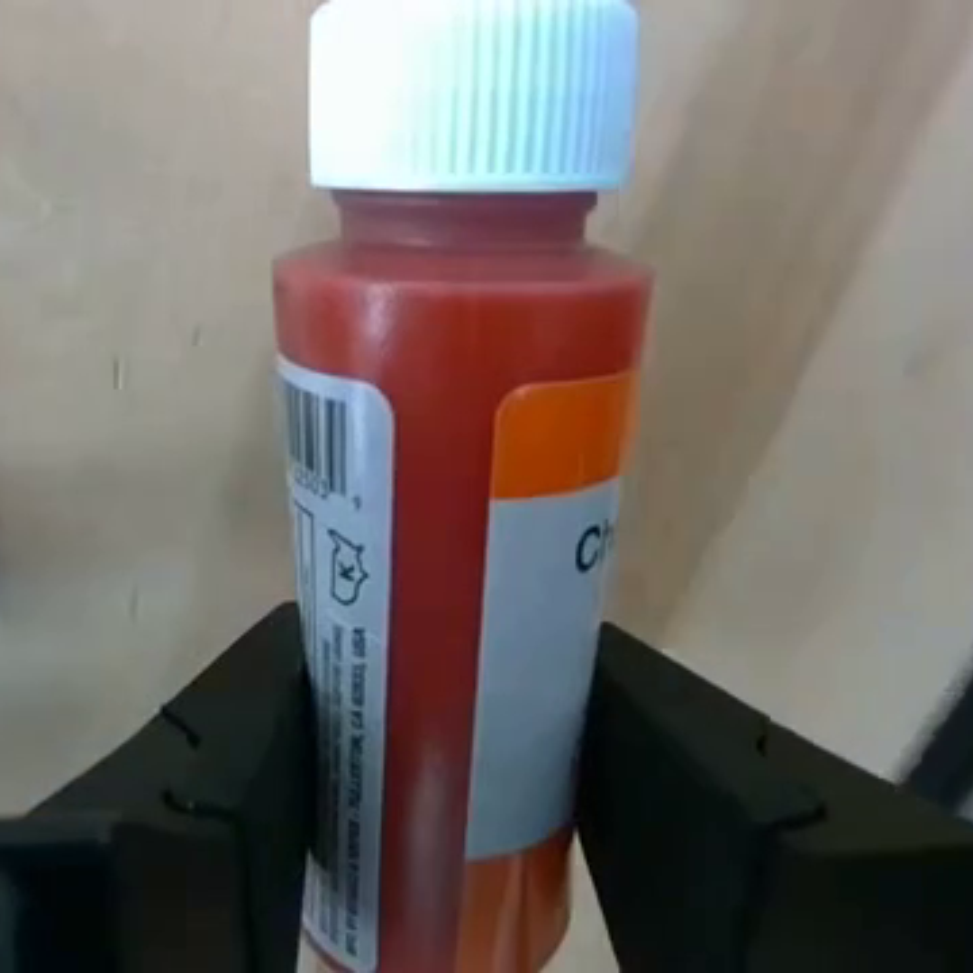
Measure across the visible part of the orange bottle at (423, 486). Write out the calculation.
Actual span ~ 2.9 cm
Opposite edges: (290, 486), (620, 486)
Span in the image = 620 - 290 = 330 px
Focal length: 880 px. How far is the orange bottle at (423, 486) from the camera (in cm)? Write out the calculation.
Distance = focal length * actual span / span in the image = 880 * 2.9 / 330 = 7.7 cm
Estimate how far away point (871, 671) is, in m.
0.158
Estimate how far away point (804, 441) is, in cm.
13.8
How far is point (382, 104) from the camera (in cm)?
6.8
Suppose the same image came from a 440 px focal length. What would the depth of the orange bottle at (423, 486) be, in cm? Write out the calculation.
Distance = focal length * actual span / span in the image = 440 * 2.9 / 330 = 3.9 cm
